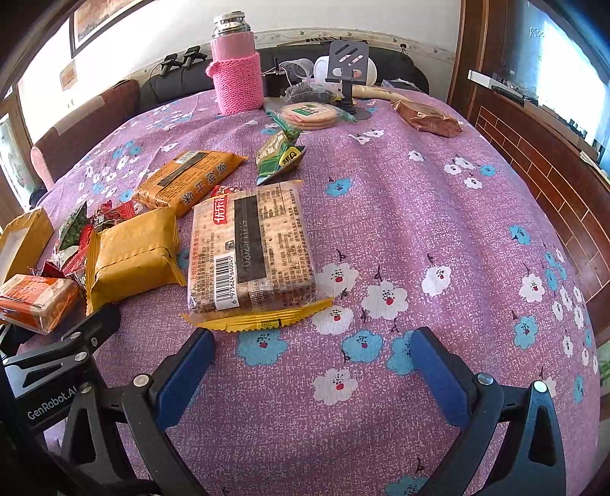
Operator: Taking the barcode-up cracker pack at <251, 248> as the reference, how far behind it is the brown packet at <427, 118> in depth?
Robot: 122 mm
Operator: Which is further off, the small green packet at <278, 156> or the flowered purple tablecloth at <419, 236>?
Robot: the small green packet
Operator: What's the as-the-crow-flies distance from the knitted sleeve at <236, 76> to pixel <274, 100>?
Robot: 90 mm
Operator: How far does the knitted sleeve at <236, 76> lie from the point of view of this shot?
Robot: 256 mm
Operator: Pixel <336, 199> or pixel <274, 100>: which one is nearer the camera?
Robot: pixel <336, 199>
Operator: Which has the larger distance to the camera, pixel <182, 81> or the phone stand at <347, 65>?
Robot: pixel <182, 81>
